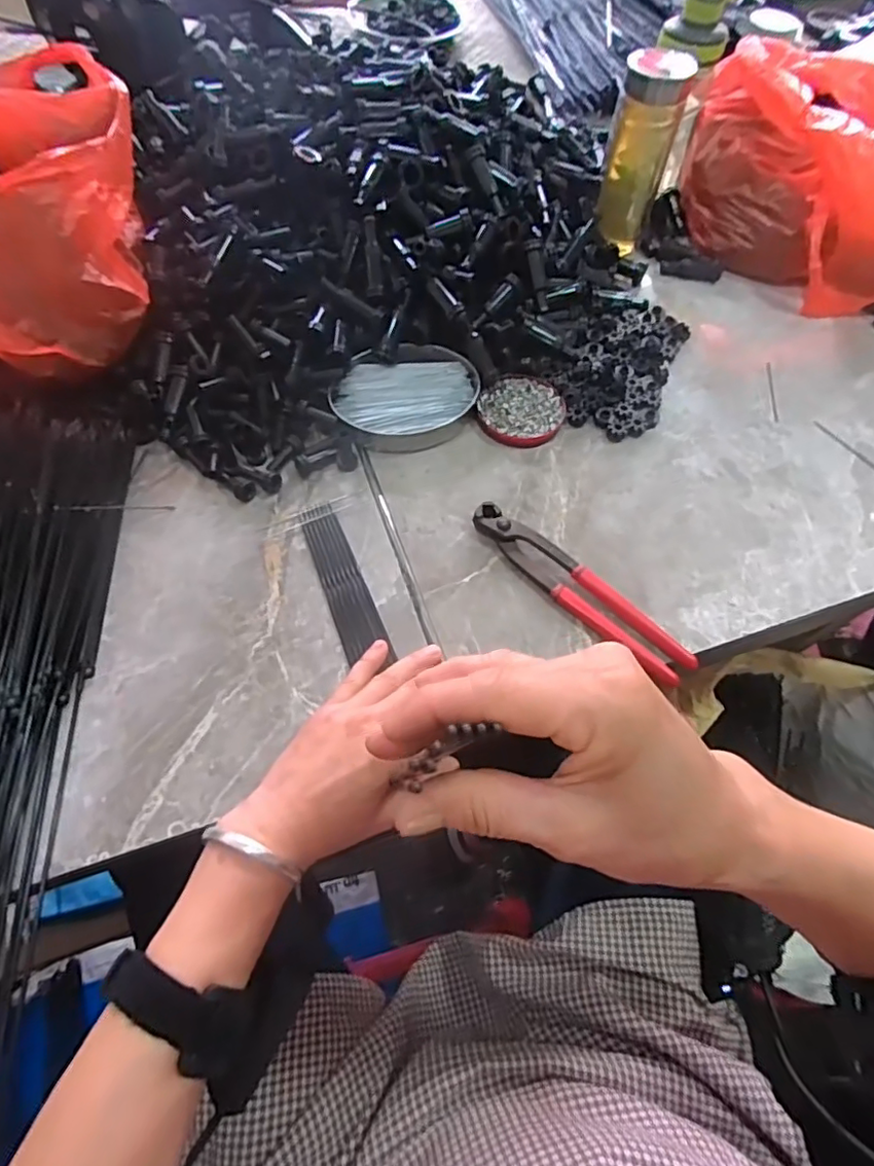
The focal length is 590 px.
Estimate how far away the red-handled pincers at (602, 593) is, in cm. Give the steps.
Edge pixels: (474, 512), (678, 675)
True size: about 20.6 cm
Apparent size = sqrt((678 - 474)^2 + (675 - 512)^2) = 261 px
Distance from the camera = focal length * true size / apparent size = 590 * 20.6 / 261 = 46.6 cm
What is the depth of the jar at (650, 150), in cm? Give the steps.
Edge pixels: (668, 49), (603, 239)
True size: about 21.0 cm
Apparent size = sqrt((668 - 603)^2 + (239 - 49)^2) = 201 px
Distance from the camera = focal length * true size / apparent size = 590 * 21.0 / 201 = 61.6 cm
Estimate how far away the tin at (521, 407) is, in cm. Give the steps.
Edge pixels: (476, 412), (566, 412)
True size: about 8.5 cm
Apparent size = 566 - 476 = 90 px
Distance from the camera = focal length * true size / apparent size = 590 * 8.5 / 90 = 55.7 cm
